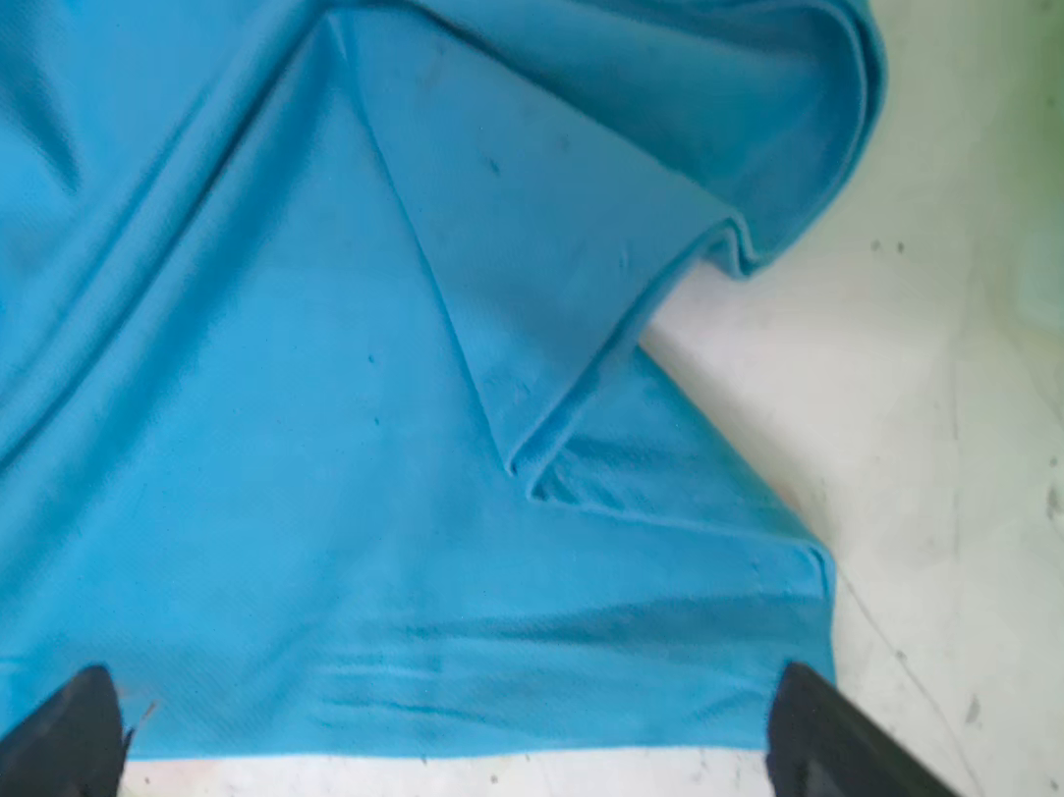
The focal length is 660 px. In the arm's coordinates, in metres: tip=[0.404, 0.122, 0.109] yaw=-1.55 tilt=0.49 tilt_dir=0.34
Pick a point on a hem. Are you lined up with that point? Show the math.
Hem: at (518, 464)
Where the gripper would land: (491, 515)
Gap right in the image: about 0.008 m
Gap up in the image: about 0.015 m
Image right, in the arm's axes = (cos(yaw), sin(yaw)) = (cos(-1.55), sin(-1.55)) = (0.021, -1.000)
Image up, in the arm's axes = (-sin(yaw), cos(yaw)) = (1.000, 0.021)
Move = gap right * image right + gap up * image up = 0.008 * (0.021, -1.000) + 0.015 * (1.000, 0.021) = (0.015, -0.008) m
Target = tip + move = (0.404, 0.122) + (0.015, -0.008) = (0.419, 0.114) m
Distance to move = sqrt(0.015^2 + (-0.008)^2) = 0.017 m
Lined up (within 0.02 m)? 0.017 < 0.02, so yes
